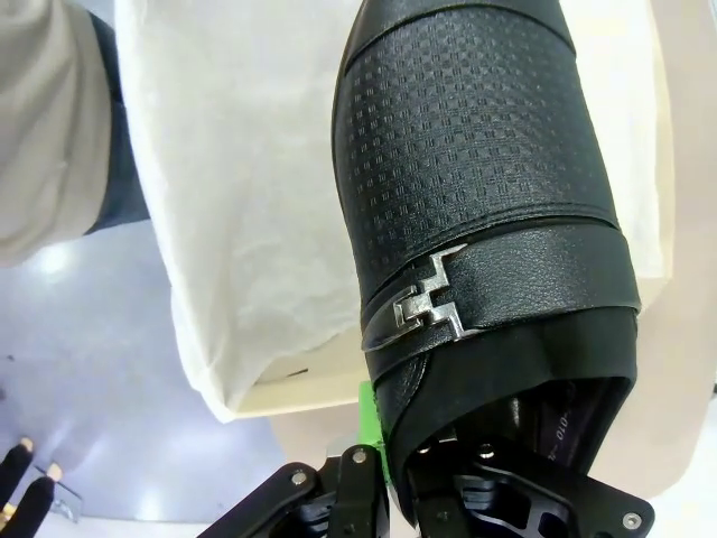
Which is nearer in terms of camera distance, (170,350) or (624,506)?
(624,506)

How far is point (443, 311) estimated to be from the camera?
0.299 feet

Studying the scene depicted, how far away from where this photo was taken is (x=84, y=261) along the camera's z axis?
120.6cm

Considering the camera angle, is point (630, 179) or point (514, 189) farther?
point (630, 179)

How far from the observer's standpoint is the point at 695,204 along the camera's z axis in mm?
337

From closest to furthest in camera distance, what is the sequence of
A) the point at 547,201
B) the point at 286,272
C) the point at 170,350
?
the point at 547,201 < the point at 286,272 < the point at 170,350

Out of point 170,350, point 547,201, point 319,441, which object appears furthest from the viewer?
point 170,350

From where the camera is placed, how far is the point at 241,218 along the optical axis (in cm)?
28.2

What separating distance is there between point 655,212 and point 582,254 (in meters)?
0.328

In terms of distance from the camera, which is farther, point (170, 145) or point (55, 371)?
point (55, 371)

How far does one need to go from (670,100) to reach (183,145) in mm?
445

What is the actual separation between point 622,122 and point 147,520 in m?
2.342

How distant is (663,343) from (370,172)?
46.6cm

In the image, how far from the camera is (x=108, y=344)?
4.300ft

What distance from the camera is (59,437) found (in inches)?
57.39

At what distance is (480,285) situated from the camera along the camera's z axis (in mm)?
89

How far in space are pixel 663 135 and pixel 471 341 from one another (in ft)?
1.142

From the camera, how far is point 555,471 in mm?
85

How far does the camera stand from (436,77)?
9.5cm

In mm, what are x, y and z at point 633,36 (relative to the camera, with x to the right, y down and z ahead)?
(255, -243, 270)

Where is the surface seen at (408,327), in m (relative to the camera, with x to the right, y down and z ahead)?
(0.010, 0.009, 0.096)

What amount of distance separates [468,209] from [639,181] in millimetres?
342

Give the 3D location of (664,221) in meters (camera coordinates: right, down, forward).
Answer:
(0.284, -0.067, 0.309)
